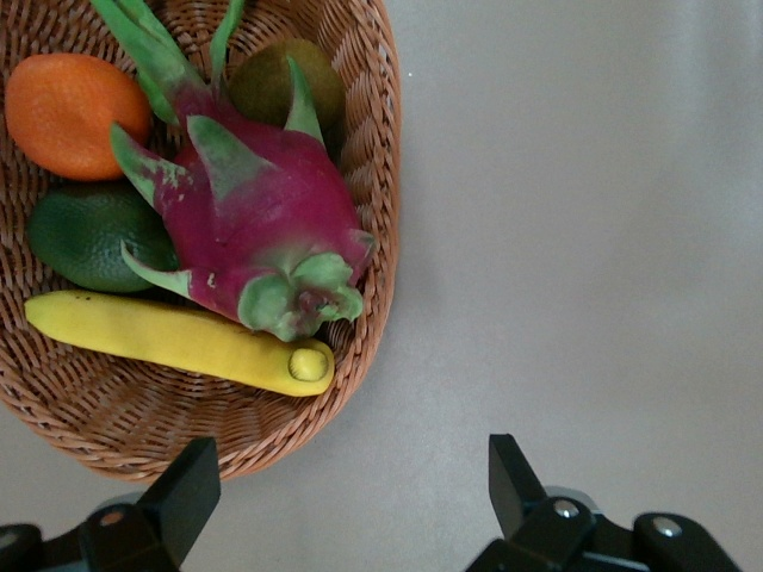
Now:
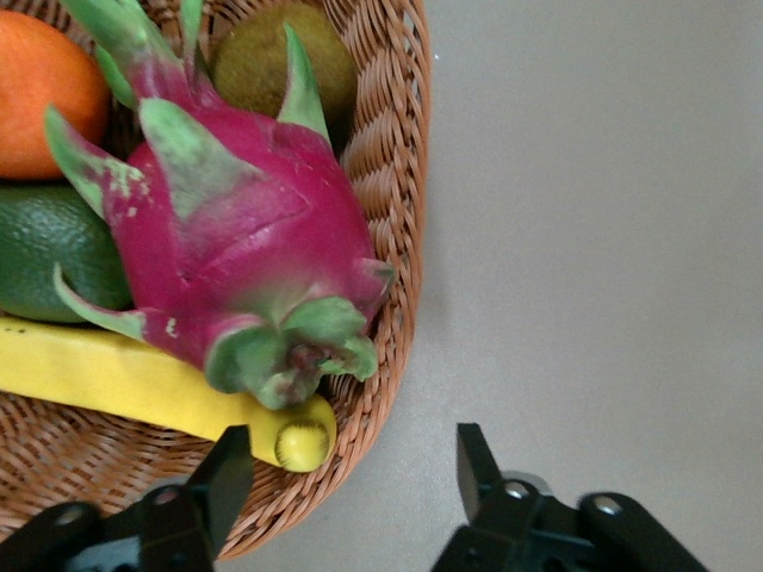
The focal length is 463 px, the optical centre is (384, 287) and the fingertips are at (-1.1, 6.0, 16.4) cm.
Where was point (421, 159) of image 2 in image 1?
[395, 155]
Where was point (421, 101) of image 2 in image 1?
[393, 112]
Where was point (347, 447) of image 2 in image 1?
[343, 382]
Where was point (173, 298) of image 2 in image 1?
[212, 258]
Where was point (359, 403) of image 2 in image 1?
[351, 346]
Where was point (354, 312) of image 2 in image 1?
[343, 264]
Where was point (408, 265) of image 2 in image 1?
[387, 238]
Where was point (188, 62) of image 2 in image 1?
[215, 87]
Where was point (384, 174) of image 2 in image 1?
[367, 169]
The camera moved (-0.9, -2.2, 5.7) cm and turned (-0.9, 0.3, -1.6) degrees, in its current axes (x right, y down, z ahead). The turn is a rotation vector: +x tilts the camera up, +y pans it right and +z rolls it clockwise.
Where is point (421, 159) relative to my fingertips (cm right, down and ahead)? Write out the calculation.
In image 1: (395, 155)
Lens distortion: small
Corrected for the turn = (395, 155) rotated by (0.9, -0.3, 1.6) degrees = (396, 147)
Disparity in x = 396 - 421 = -25 px
Pixels from centre = 396 - 384 = 12 px
Depth = (focal length * move right - pixels from centre * move ahead) / disparity = (463 * (-0.9) - 12 * 5.7) / (-25) = (-416.7 - 68.4) / (-25) = -485.1 / (-25) = 19.4 cm
Right of the camera = (x - centre x) * depth / focal length = (421 - 384) * 19.4 / 463 = 1.6 cm
Down from the camera = (y - centre y) * depth / focal length = (159 - 287) * 19.4 / 463 = -5.4 cm
Offset = (right, down, depth) - fingertips = (1.6, -5.4, 19.4) - (-1.1, 6.0, 16.4) = (2.7, -11.4, 3.0) cm
Would closing now pinch that exact spot? no
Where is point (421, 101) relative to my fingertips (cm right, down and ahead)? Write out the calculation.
In image 1: (393, 112)
Lens distortion: small
Corrected for the turn = (393, 112) rotated by (0.9, -0.3, 1.6) degrees = (396, 104)
Disparity in x = 396 - 421 = -25 px
Pixels from centre = 396 - 384 = 12 px
Depth = (focal length * move right - pixels from centre * move ahead) / disparity = (463 * (-0.9) - 12 * 5.7) / (-25) = (-416.7 - 68.4) / (-25) = -485.1 / (-25) = 19.4 cm
Right of the camera = (x - centre x) * depth / focal length = (421 - 384) * 19.4 / 463 = 1.6 cm
Down from the camera = (y - centre y) * depth / focal length = (101 - 287) * 19.4 / 463 = -7.8 cm
Offset = (right, down, depth) - fingertips = (1.6, -7.8, 19.4) - (-1.1, 6.0, 16.4) = (2.7, -13.8, 3.0) cm
Would closing now pinch that exact spot? no
